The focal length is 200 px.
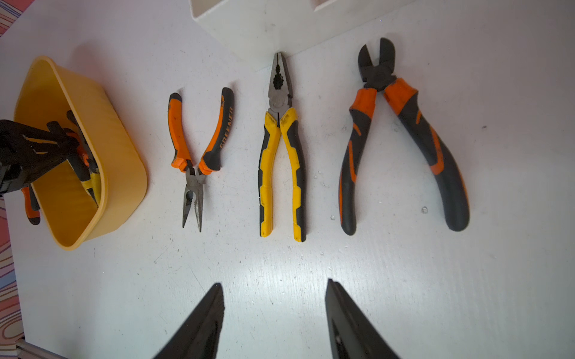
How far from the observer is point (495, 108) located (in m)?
0.16

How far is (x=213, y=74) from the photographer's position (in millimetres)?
256

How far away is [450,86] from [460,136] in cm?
4.0

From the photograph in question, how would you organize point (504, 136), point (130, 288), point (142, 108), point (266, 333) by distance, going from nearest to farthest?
point (504, 136) < point (266, 333) < point (142, 108) < point (130, 288)

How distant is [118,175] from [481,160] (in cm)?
39.3

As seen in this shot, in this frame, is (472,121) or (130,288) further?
(130,288)

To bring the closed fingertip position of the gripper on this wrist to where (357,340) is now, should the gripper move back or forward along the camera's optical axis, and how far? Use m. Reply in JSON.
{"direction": "back", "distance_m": 0.033}

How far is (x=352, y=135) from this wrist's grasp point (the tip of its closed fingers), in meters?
0.14

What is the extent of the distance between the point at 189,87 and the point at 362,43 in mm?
215

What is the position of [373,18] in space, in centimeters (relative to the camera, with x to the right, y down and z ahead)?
(8.6, -13.8, 18.6)

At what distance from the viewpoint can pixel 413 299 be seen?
184mm

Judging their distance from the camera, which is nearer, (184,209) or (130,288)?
(184,209)

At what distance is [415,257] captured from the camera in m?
0.18

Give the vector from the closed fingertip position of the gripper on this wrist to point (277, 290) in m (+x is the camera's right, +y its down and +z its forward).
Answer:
(-0.004, 0.071, 0.141)

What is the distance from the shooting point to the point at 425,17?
0.17 metres

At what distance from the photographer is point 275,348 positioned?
0.24 m

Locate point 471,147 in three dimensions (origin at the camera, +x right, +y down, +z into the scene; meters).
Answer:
(0.156, -0.024, 0.164)

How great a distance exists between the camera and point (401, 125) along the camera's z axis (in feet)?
0.60

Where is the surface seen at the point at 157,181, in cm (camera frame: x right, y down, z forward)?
(-18.5, 0.3, 30.2)

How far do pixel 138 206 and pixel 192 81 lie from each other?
202mm

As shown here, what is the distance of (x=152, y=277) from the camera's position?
0.32m

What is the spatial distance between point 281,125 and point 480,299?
0.729ft

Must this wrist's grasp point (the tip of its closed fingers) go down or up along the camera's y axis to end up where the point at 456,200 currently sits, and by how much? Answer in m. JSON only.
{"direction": "up", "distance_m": 0.036}

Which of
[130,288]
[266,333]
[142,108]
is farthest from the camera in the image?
[130,288]

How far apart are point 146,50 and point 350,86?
300 millimetres

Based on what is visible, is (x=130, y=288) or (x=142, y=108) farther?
(x=130, y=288)

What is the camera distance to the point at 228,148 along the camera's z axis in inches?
9.94
